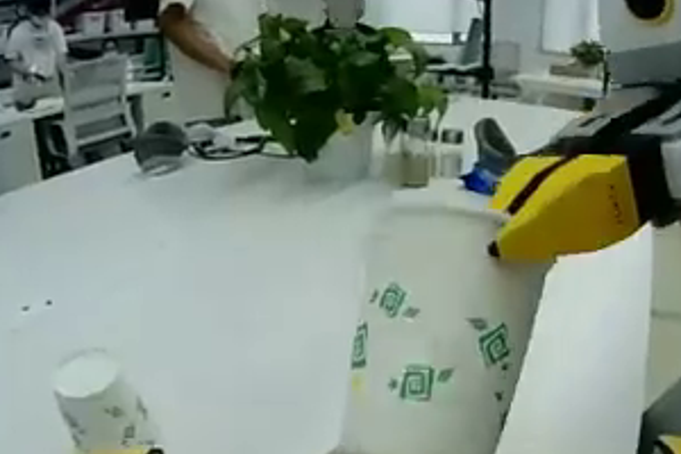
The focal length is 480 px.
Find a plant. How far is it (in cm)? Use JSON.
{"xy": [314, 80], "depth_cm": 74.3}
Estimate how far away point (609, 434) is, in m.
0.32
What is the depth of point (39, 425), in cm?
28.8
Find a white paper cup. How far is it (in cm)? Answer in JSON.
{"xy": [446, 323], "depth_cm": 14.5}
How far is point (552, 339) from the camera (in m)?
0.45
